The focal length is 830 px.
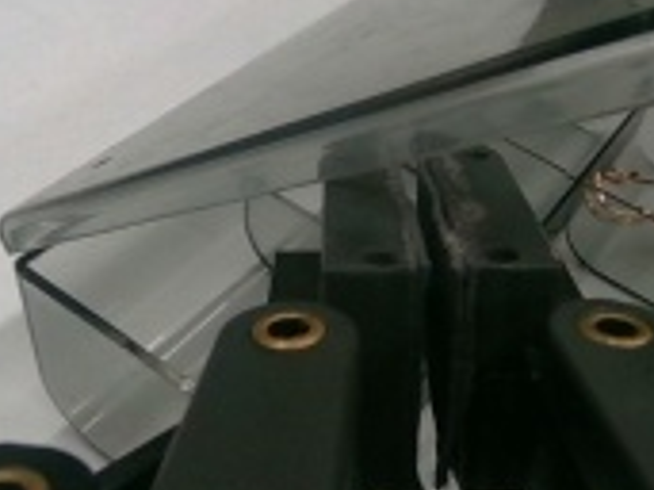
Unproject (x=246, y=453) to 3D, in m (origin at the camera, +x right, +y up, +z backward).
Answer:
(-0.006, -0.016, -0.063)

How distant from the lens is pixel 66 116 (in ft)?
0.771

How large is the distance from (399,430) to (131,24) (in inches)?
8.62

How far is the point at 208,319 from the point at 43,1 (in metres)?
0.141

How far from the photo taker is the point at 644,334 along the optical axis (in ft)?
0.255

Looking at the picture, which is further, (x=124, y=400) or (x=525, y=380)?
(x=124, y=400)

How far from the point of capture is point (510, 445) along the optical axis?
8.6 centimetres

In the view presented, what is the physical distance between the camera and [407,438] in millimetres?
85

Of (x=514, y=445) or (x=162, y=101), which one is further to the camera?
(x=162, y=101)

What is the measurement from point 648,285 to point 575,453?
6.41 inches

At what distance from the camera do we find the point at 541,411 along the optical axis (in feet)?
0.276

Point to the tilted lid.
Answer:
(472, 13)

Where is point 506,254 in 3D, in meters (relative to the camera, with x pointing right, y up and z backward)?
(0.019, -0.001, -0.088)

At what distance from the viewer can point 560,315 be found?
0.081 meters

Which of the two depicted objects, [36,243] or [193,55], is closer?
[36,243]

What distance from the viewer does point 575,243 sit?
0.749ft

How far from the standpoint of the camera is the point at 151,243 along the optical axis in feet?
0.680

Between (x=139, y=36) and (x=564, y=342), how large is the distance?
0.221 metres
